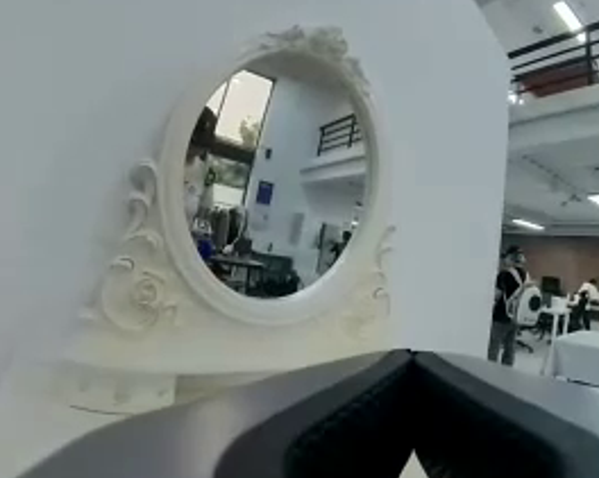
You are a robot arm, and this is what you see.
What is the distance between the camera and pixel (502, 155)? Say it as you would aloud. one hundred fifteen centimetres
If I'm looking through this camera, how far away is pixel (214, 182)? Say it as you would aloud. seventy-three centimetres
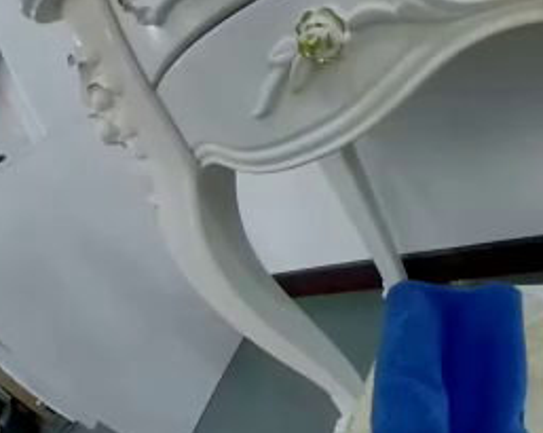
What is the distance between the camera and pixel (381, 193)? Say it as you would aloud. sixty-nine centimetres
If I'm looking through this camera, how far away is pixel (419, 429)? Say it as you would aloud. seven centimetres
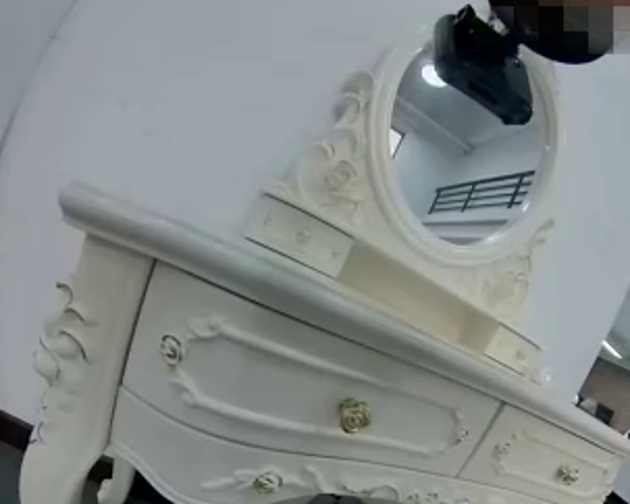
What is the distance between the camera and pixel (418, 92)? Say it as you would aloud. seventy-one centimetres
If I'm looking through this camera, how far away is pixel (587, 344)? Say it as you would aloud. eighty-three centimetres
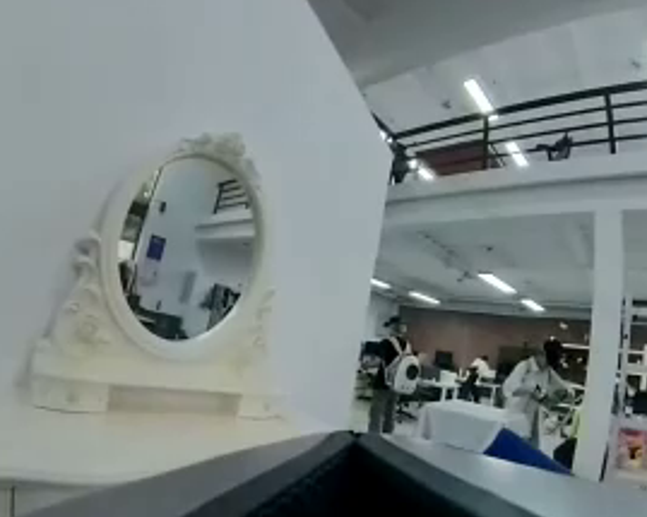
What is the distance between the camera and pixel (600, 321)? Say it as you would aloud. two hundred thirty-two centimetres
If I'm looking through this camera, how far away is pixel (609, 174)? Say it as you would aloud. two hundred forty-four centimetres
